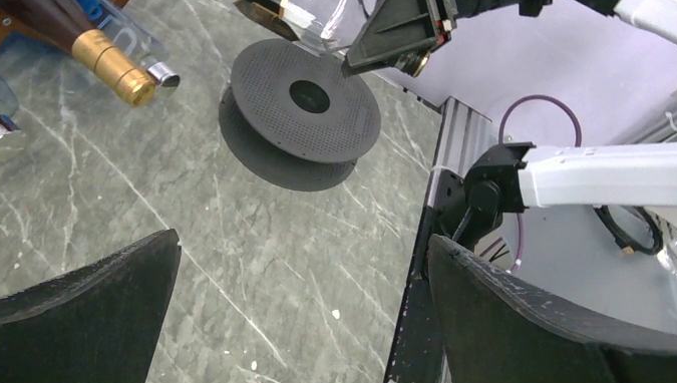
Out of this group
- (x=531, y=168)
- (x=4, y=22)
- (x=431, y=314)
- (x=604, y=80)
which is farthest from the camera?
(x=604, y=80)

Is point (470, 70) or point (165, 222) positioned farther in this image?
point (470, 70)

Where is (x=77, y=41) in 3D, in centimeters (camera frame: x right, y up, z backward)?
(-20.2, 11.6, -32.5)

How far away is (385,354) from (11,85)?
0.49 metres

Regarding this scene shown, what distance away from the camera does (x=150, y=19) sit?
57.8cm

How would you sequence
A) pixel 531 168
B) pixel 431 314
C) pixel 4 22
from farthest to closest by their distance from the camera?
pixel 431 314 > pixel 531 168 > pixel 4 22

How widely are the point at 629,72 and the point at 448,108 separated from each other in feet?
0.90

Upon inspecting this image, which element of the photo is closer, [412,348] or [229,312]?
[229,312]

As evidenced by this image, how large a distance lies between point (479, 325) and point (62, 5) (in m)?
0.39

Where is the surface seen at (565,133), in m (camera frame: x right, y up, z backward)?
(0.405, 0.103, -0.788)

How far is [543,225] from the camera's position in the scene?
2.348 feet

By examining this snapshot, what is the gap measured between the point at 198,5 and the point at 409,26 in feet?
1.29

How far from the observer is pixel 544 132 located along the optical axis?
0.80 metres

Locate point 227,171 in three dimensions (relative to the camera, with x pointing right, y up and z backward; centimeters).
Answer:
(-13.1, 2.3, -50.5)

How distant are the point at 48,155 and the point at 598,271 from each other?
0.79 meters

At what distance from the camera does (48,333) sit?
0.247 feet

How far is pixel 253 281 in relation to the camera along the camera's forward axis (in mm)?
449

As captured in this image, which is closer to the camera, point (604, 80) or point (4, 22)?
point (4, 22)

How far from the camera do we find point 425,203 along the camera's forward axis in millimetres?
627

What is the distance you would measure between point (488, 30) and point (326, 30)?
42.6 centimetres

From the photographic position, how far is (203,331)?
0.40 meters

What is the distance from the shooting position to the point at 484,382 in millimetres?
99

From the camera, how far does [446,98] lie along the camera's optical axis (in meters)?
0.80
